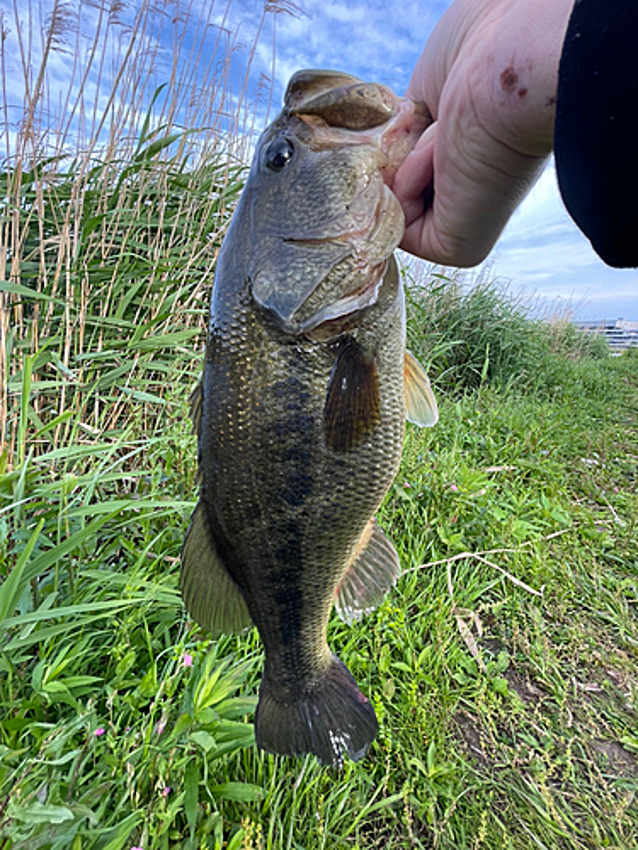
1. Any idea how wide the tail fin at [317, 719] is, in cm? Reply in plain English.
The breadth of the tail fin at [317, 719] is about 7 cm.
